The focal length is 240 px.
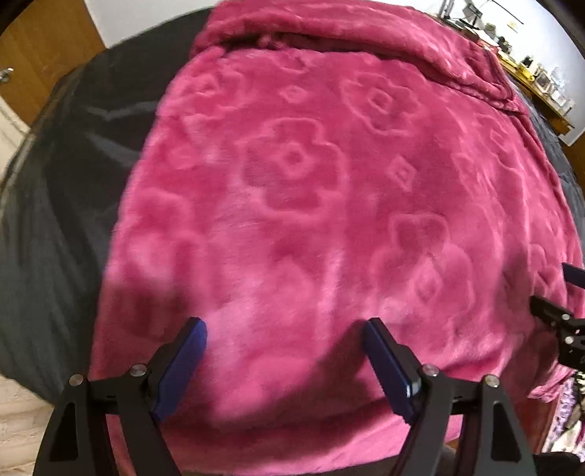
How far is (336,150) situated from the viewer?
16.1 centimetres

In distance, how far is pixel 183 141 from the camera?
6.37 inches

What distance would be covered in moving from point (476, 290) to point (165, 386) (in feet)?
0.608

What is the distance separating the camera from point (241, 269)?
12.7 cm

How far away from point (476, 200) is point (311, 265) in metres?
0.142

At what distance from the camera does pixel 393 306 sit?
0.125m

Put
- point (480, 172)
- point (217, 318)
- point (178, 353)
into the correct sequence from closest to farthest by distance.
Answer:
point (178, 353)
point (217, 318)
point (480, 172)

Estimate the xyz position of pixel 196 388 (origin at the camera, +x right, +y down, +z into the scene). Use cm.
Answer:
(-5.3, 8.1, 10.6)

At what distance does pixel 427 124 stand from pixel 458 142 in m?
0.034

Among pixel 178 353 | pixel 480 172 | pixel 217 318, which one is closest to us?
pixel 178 353

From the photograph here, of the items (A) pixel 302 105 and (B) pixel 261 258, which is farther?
(A) pixel 302 105

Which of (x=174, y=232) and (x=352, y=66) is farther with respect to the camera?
(x=352, y=66)

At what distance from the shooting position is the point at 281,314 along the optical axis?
0.121 metres

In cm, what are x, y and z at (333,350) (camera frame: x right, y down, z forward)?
(2.2, 5.9, 11.7)

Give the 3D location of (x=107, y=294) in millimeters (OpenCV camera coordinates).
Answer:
(-121, 35, 121)

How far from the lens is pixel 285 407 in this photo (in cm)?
10.6

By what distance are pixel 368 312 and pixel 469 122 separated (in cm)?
22.9

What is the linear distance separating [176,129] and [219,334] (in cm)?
15.8

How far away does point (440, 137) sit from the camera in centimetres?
16.9

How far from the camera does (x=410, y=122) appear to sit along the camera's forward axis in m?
0.173

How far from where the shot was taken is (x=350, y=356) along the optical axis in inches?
4.60

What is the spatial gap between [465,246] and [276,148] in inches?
5.85

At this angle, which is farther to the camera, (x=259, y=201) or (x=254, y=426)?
(x=259, y=201)
